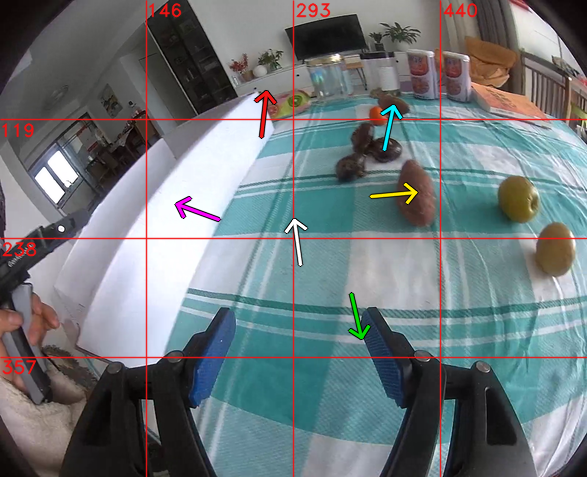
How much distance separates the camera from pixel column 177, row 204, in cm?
From where the picture was taken, pixel column 177, row 204 is about 21.7 cm away.
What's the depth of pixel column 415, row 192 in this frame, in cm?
The camera is separated from pixel column 415, row 192 by 17.3 cm.
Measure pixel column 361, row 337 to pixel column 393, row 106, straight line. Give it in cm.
The direct distance between pixel column 361, row 337 and pixel column 393, row 106 works out to 37.9 cm.
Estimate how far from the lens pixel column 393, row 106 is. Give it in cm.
Judging by eye, pixel column 393, row 106 is 31.1 cm from the camera.
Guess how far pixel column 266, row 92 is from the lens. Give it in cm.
In camera coordinates, pixel column 266, row 92 has a depth of 233.6 cm.
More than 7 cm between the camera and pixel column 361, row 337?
yes
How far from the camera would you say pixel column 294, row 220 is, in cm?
Judging by eye, pixel column 294, row 220 is 24.5 cm from the camera.
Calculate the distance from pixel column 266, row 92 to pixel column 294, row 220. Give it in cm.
Taking depth into account, pixel column 266, row 92 and pixel column 294, row 220 are 292.3 cm apart.
